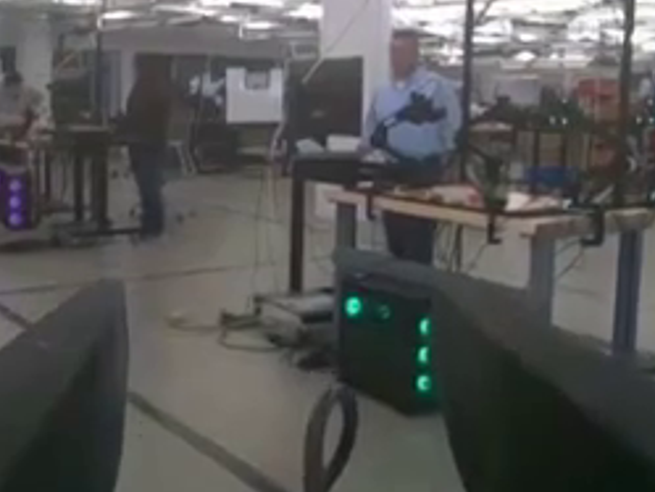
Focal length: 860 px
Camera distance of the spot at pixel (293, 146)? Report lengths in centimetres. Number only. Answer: 423.2
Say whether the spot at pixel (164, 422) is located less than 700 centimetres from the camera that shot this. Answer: yes
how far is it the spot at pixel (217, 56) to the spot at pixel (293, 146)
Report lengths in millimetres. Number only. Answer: 1537
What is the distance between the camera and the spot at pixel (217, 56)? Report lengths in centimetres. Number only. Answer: 546.1
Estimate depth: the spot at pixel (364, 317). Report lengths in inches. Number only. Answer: 143.9
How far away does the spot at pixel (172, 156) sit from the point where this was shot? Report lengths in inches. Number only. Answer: 216.6
